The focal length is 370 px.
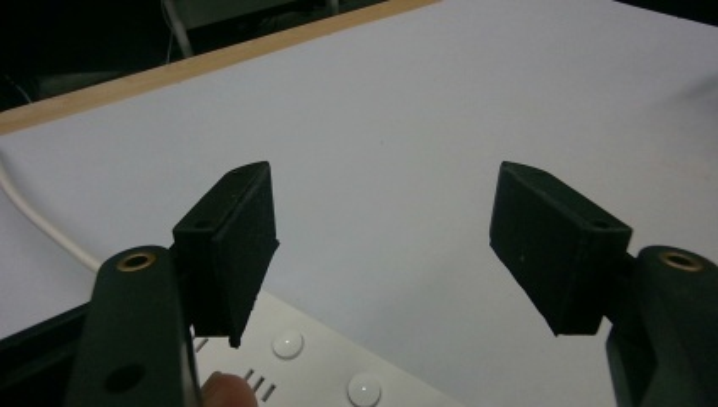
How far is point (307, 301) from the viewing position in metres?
0.23

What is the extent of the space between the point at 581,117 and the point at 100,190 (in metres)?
0.44

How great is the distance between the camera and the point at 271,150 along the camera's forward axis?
13.03 inches

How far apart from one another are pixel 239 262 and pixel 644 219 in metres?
0.29

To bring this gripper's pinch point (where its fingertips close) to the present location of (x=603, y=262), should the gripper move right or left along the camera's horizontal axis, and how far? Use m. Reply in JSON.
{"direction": "right", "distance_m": 0.045}

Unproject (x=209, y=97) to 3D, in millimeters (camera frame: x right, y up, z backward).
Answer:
(-163, 116, -399)

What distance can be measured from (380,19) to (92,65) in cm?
178.4

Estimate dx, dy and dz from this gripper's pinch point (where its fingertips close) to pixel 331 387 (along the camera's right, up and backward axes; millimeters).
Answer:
(-17, -86, -56)

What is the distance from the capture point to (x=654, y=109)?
1.171 feet

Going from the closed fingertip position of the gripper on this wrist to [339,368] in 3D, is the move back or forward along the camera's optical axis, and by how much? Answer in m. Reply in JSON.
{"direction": "forward", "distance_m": 0.061}

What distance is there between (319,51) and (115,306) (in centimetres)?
46.2

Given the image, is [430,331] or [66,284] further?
[66,284]

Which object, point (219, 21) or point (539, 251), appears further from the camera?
point (219, 21)

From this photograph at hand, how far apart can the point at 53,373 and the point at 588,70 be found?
506 millimetres

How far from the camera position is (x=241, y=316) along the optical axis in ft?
0.27

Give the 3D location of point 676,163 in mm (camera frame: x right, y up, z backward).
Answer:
(263, 33, -303)

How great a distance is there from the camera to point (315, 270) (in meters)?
0.24

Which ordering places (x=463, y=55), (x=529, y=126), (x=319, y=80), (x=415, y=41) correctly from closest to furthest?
(x=529, y=126) < (x=319, y=80) < (x=463, y=55) < (x=415, y=41)

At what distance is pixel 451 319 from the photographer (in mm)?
216

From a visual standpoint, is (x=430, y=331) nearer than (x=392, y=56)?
Yes

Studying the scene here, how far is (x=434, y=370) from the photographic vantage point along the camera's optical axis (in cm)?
19.6

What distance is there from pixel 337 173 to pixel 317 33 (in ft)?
1.03

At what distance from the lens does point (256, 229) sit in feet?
0.30

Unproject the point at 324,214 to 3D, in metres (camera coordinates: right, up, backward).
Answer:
(-0.026, -0.008, -0.275)

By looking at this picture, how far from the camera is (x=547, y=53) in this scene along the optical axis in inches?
17.64

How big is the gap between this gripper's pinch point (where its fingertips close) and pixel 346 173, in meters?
0.20

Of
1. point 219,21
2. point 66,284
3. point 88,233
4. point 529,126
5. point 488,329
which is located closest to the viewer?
point 488,329
